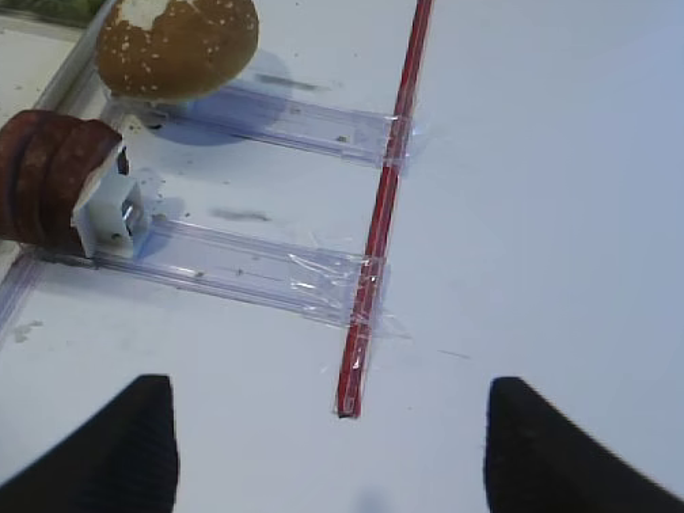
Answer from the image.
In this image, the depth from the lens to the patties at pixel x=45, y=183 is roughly 29 cm.
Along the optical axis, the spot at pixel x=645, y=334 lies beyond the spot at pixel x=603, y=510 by 26 cm.
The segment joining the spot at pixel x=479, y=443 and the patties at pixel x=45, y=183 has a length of 22 cm.
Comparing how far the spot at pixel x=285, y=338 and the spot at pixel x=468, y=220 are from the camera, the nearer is the spot at pixel x=285, y=338.
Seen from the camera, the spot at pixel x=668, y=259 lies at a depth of 37 cm.
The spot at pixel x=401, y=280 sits 34 cm from the camera.
